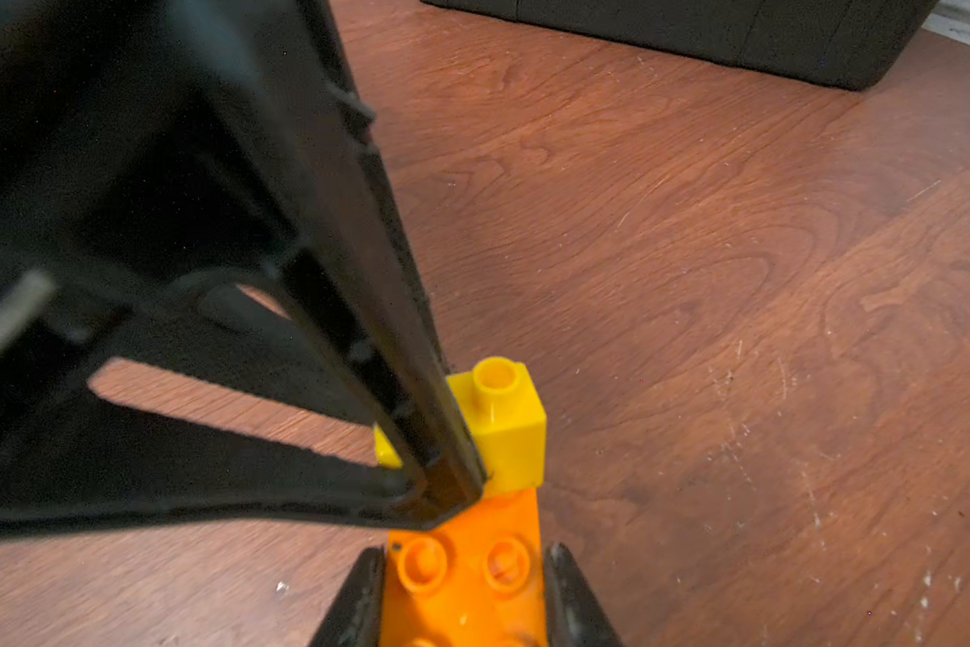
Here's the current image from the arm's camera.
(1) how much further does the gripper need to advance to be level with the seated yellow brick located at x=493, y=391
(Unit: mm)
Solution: Approx. 10 mm.
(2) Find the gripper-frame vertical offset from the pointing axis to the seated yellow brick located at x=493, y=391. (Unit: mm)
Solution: The gripper should go 36 mm up.
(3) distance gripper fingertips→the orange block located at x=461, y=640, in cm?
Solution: Looks like 1.4 cm.
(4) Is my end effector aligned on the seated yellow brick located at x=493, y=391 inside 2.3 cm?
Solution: No
